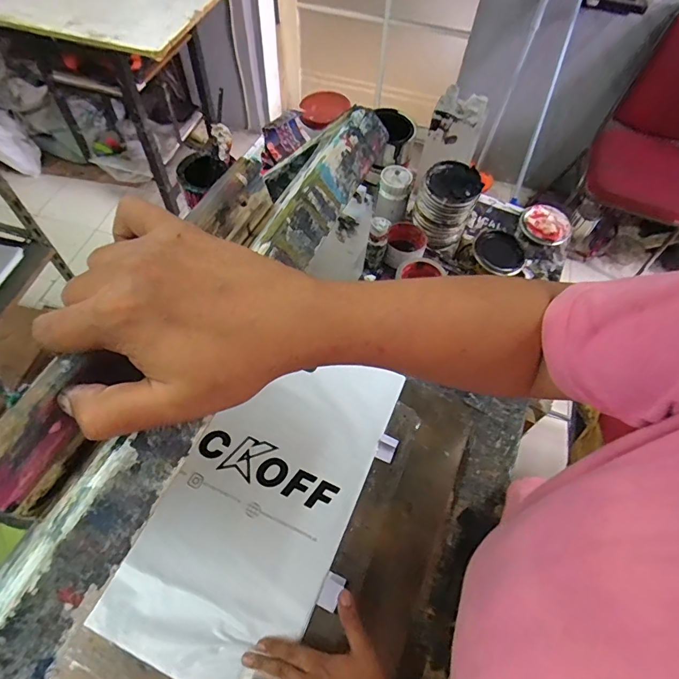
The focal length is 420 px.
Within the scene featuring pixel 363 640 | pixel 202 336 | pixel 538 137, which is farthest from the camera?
pixel 538 137

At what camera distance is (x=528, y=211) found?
0.92 meters

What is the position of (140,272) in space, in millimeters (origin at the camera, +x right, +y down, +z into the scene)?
(-96, -32, 204)

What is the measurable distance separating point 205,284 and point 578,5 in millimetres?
1963

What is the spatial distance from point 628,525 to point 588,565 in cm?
3.5

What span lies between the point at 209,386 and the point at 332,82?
2465mm

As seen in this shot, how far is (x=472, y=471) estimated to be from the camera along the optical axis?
2.178 ft

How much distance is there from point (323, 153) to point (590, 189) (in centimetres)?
173.8

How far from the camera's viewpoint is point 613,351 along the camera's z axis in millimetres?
277

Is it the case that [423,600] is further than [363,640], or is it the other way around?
[423,600]

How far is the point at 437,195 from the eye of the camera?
74.9 cm

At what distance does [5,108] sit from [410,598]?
2801mm

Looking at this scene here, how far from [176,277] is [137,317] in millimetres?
28

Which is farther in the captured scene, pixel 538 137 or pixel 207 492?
pixel 538 137

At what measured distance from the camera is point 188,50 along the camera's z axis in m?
1.86

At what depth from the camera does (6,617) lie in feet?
0.57

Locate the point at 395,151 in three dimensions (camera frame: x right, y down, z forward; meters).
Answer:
(0.108, -0.362, 0.812)

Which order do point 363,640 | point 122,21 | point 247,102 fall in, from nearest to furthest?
1. point 363,640
2. point 122,21
3. point 247,102

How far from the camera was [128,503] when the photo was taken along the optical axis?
0.677 feet

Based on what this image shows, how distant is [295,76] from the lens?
2.29m

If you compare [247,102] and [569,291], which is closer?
[569,291]

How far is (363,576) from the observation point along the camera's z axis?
1.917 feet

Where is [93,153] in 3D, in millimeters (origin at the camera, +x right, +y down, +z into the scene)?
(-1068, -808, 1835)
